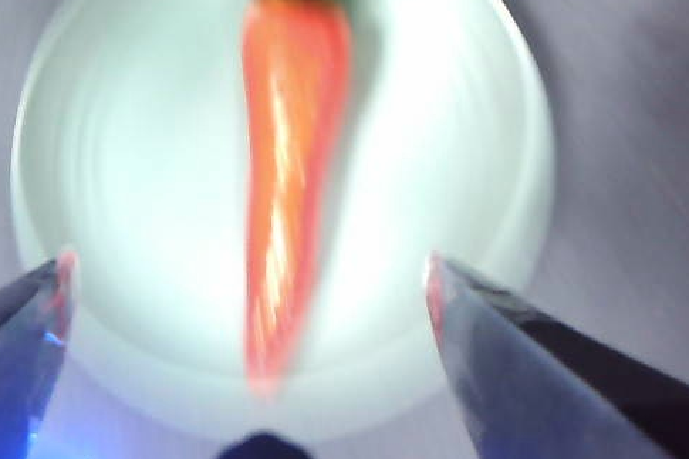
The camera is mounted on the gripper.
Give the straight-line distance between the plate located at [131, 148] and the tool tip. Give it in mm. It's 157 millimeters.
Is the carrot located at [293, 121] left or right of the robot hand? Right, I think.
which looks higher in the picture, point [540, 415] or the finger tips The finger tips are higher in the picture.
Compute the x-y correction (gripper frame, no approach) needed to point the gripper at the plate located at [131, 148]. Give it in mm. The gripper should go 53 millimeters to the left and 30 millimeters down.
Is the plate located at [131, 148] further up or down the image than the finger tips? The plate located at [131, 148] is further up in the image.
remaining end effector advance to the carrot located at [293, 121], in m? 0.097 meters in the pointing direction.
